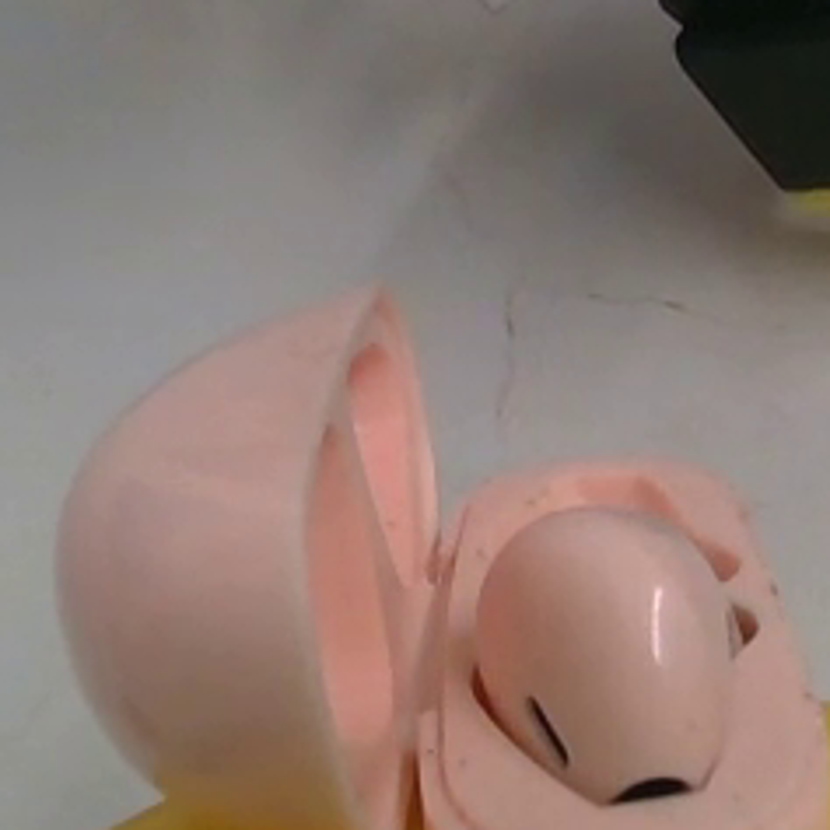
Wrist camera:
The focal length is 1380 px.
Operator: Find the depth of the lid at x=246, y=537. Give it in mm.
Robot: approx. 64 millimetres
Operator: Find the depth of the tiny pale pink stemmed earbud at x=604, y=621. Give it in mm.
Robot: approx. 69 millimetres
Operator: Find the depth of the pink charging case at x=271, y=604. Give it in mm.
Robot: approx. 62 millimetres
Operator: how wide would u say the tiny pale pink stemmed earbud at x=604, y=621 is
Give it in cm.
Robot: approx. 1.3 centimetres
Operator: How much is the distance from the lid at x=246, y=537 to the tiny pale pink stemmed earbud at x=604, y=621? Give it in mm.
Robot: approx. 18 millimetres
